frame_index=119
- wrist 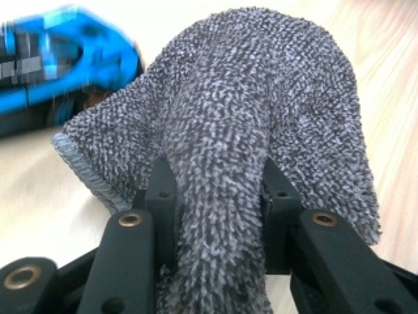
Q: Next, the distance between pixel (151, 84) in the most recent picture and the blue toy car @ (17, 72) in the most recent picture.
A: They're about 6.9cm apart.
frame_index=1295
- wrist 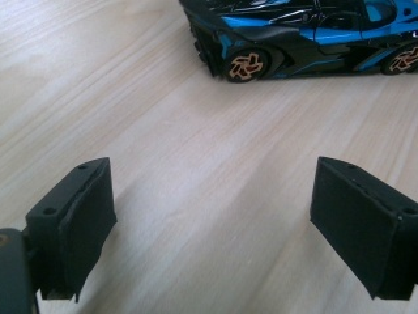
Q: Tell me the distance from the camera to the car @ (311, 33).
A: The car @ (311, 33) sits about 13.9cm away.
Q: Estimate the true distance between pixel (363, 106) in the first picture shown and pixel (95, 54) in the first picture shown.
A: That's roughly 17.7cm.
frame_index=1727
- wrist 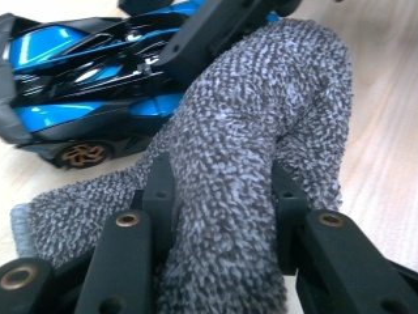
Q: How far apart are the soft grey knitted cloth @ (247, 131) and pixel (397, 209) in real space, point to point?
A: Looks like 10.4cm.
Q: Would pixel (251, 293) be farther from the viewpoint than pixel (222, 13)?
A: no
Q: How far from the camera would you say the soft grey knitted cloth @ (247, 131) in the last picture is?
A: 7.4cm or so.
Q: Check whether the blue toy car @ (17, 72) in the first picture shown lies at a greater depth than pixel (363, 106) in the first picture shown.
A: no
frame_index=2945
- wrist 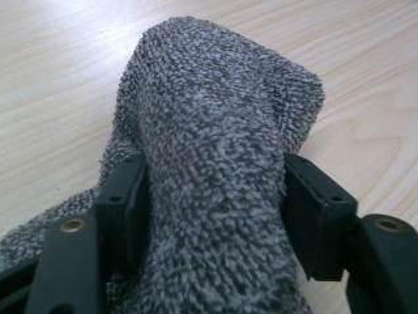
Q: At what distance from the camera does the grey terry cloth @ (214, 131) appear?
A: Roughly 7.0cm from the viewpoint.
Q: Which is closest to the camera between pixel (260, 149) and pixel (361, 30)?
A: Pixel (260, 149), I think.
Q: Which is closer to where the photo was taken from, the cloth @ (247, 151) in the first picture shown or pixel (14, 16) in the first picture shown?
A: Going with the cloth @ (247, 151) in the first picture shown.
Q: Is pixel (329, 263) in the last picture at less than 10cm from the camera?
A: yes
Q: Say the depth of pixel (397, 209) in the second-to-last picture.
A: It's about 13.7cm away.
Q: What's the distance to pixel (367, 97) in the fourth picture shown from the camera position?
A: Pixel (367, 97) in the fourth picture shown sits about 16.8cm away.
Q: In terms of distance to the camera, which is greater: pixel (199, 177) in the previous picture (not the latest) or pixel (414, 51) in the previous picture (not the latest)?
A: Looks like pixel (414, 51) in the previous picture (not the latest).
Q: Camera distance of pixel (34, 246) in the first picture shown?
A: The depth is 12.2cm.
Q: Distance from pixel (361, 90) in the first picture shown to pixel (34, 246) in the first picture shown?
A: Best guess: 22.5cm.
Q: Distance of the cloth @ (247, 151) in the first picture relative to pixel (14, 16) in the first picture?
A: About 20.9cm.
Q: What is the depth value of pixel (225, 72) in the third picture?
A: Approximately 8.2cm.
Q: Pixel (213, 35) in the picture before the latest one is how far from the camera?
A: Somewhere near 9.7cm.
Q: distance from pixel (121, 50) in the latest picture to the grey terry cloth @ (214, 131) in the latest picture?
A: About 13.0cm, straight-line.
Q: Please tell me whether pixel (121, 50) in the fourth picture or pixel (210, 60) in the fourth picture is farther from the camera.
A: Pixel (121, 50) in the fourth picture, it's more distant.
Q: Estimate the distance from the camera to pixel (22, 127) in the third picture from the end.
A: That's 12.0cm.
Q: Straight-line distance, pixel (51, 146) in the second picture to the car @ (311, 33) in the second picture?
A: That's roughly 13.0cm.
